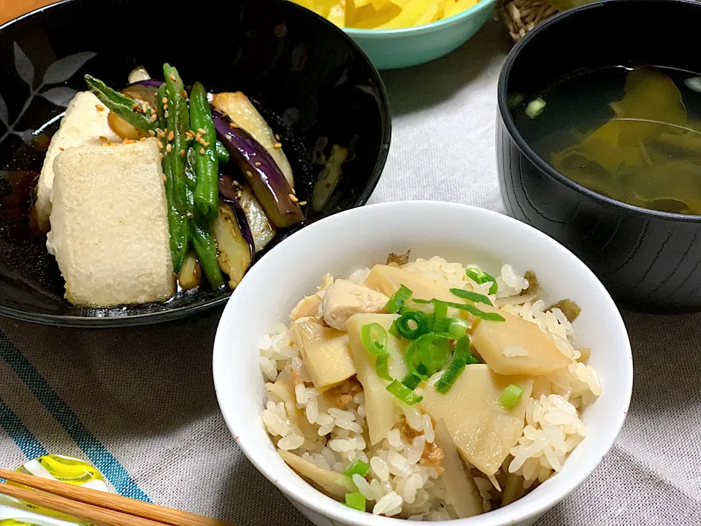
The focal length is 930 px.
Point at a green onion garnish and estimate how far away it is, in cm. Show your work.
Pixel: (477, 312)
Opposite edges: (447, 302), (505, 321)
Span in pixels = sqrt((505 - 447)**2 + (321 - 302)**2) = 61 px
Physical span ~ 1.7 cm
Depth = focal length * physical span / span in pixels = 930 * 1.7 / 61 = 25.9 cm
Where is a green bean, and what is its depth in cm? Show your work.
Pixel: (177, 131)
Opposite edges: (171, 66), (182, 212)
Span in pixels = sqrt((182 - 171)**2 + (212 - 66)**2) = 146 px
Physical span ~ 5.9 cm
Depth = focal length * physical span / span in pixels = 930 * 5.9 / 146 = 37.6 cm
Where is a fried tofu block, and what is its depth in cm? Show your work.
Pixel: (111, 226)
Opposite edges: (104, 147), (120, 303)
Span in pixels = sqrt((120 - 104)**2 + (303 - 147)**2) = 157 px
Physical span ~ 5.6 cm
Depth = focal length * physical span / span in pixels = 930 * 5.6 / 157 = 33.2 cm
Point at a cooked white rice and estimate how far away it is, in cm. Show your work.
Pixel: (403, 455)
Opposite edges: (269, 432), (599, 394)
Span in pixels = sqrt((599 - 269)**2 + (432 - 394)**2) = 332 px
Physical span ~ 9.1 cm
Depth = focal length * physical span / span in pixels = 930 * 9.1 / 332 = 25.5 cm
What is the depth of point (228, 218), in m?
0.355
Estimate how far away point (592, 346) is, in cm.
26.8
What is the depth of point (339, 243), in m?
0.288
